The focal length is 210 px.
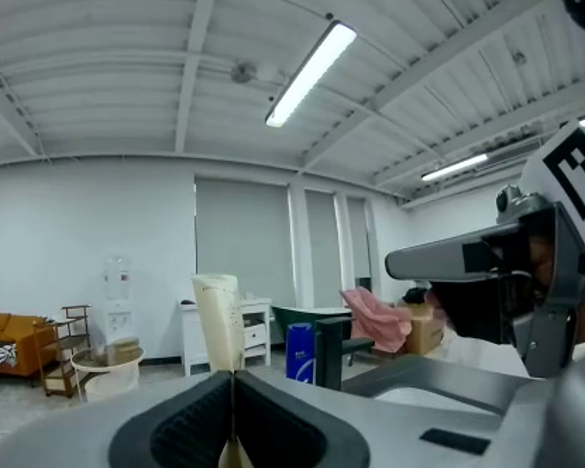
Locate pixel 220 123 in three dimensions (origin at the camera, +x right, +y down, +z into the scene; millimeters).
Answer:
(-813, -1399, 2433)

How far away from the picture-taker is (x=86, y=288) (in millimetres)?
1690

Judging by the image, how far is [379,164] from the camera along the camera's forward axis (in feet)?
12.948

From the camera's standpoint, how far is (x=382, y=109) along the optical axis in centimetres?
236.7

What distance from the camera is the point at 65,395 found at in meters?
0.820

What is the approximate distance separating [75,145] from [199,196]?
185.2 centimetres

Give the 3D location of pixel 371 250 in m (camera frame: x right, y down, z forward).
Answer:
(1.625, 0.304, 4.460)

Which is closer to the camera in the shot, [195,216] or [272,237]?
[195,216]

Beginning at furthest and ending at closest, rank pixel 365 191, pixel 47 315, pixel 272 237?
pixel 365 191
pixel 272 237
pixel 47 315

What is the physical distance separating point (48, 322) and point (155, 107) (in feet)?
9.255

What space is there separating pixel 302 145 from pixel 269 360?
3.009 meters

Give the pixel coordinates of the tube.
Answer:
(217, 317)

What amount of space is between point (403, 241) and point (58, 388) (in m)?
6.337

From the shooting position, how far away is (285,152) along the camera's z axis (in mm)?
3352

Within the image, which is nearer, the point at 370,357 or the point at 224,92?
the point at 224,92

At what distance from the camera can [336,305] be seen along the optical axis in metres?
3.720

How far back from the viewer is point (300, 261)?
11.086 ft

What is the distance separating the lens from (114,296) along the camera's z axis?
159.3 cm
